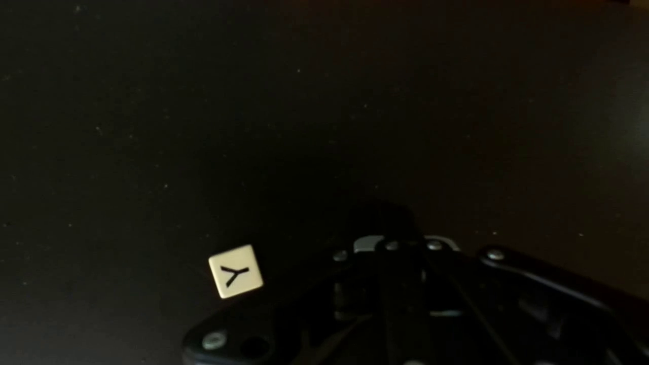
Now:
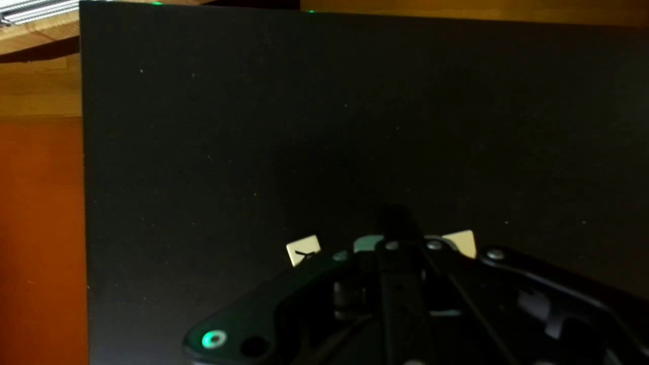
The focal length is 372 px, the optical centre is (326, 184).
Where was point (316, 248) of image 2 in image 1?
[250, 263]
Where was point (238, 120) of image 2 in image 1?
[145, 82]
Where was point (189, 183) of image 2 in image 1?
[68, 167]
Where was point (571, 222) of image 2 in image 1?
[564, 235]
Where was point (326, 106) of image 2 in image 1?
[272, 72]
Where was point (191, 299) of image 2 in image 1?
[65, 337]
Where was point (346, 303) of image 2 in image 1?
on the gripper
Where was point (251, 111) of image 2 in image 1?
[166, 71]
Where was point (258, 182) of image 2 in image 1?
[173, 171]
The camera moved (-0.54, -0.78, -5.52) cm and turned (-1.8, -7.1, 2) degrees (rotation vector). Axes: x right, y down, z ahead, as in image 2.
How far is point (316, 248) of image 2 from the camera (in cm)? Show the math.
Match in image 1: (250, 263)
Lens distortion: small
Without the rotation = (250, 263) rotated by (1.8, 7.1, -2) degrees = (300, 251)
Shift in x = 300 - 316 = -16 px
Pixels from centre = 300 - 326 = -26 px
Depth = (focal length * move right - pixels from centre * move ahead) / shift = (372 * (-0.54) - (-26) * (-5.52)) / (-16) = (-200.88 - 143.52) / (-16) = -344.4 / (-16) = 21.5 cm
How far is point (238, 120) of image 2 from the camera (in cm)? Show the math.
Match in image 1: (145, 82)
Lens distortion: small
Without the rotation = (145, 82) rotated by (1.8, 7.1, -2) degrees = (194, 80)
Shift in x = 194 - 238 = -44 px
Pixels from centre = 194 - 326 = -132 px
Depth = (focal length * move right - pixels from centre * move ahead) / shift = (372 * (-0.54) - (-132) * (-5.52)) / (-44) = (-200.88 - 728.64) / (-44) = -929.52 / (-44) = 21.1 cm
